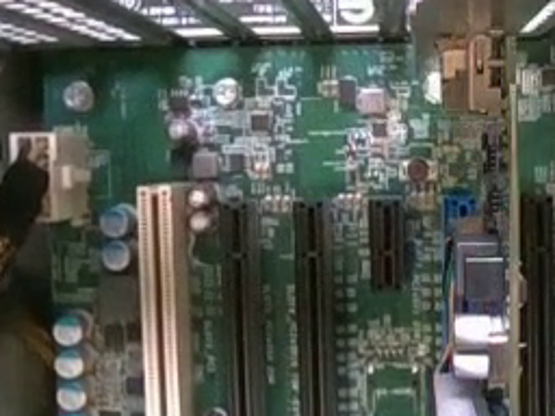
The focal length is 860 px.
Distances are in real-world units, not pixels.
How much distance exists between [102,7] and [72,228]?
82mm

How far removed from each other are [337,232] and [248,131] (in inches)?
1.47

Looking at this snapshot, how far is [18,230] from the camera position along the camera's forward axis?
7.39 inches

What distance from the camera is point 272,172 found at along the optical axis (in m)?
0.240

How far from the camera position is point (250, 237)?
240mm

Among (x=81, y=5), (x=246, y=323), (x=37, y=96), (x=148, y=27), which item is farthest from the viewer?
(x=37, y=96)

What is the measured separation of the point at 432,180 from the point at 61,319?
4.31 inches

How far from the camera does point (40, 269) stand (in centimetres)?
24.8

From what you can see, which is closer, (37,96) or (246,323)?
(246,323)

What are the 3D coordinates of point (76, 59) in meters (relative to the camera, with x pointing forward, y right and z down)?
(0.246, -0.055, -0.041)

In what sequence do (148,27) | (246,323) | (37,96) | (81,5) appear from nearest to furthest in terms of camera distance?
(81,5), (148,27), (246,323), (37,96)

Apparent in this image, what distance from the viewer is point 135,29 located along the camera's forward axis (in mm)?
213

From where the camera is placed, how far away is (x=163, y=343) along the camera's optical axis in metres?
0.235

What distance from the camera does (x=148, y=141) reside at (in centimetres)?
24.5

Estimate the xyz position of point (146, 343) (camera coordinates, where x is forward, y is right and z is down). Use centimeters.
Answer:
(23.5, -3.4, 3.6)

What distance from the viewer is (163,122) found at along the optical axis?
24.4cm

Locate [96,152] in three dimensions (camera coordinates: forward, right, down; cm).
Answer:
(24.7, -4.9, -1.5)

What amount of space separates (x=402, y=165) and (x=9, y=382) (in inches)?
4.75

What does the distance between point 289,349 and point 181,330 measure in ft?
0.099

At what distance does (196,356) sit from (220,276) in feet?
0.081

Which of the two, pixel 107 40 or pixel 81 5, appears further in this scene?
pixel 107 40

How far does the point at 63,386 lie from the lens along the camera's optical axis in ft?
0.802
